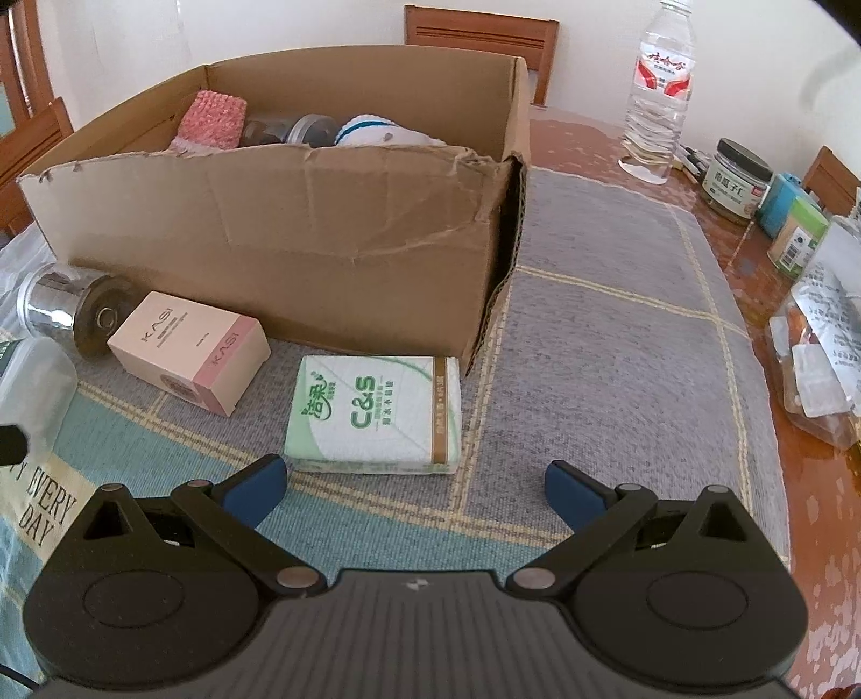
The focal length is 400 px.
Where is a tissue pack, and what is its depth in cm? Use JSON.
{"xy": [360, 413], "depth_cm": 14.4}
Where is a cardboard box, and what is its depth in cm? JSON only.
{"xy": [202, 352], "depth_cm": 15.4}
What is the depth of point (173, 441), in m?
0.155
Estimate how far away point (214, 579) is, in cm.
5.1
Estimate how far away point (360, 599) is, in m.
0.051
